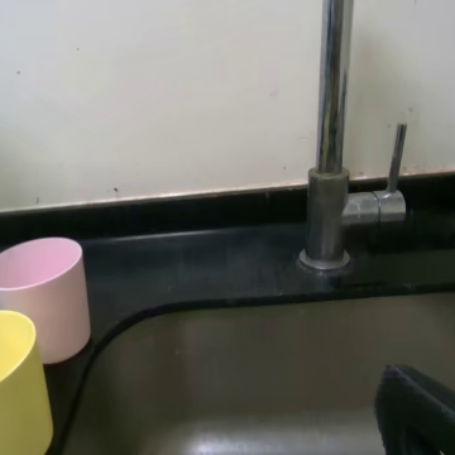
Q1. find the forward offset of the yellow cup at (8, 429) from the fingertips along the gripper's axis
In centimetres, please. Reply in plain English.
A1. The approach depth from the fingertips to the yellow cup at (8, 429) is about 7.1 cm.

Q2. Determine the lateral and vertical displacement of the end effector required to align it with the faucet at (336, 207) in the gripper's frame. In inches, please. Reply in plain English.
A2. In the gripper's frame, pointing the fingers straight at the faucet at (336, 207) calls for a shift of 5.6 in right and 3.4 in down.

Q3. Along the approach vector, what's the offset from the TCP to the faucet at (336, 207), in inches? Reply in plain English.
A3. Only counting the approach direction, the faucet at (336, 207) is forward of the fingertip plane by 11.0 in.

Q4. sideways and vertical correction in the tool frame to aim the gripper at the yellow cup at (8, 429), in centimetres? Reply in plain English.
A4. To center the yellow cup at (8, 429) on the tool axis, the gripper moves 9.1 cm left and 11.9 cm down.

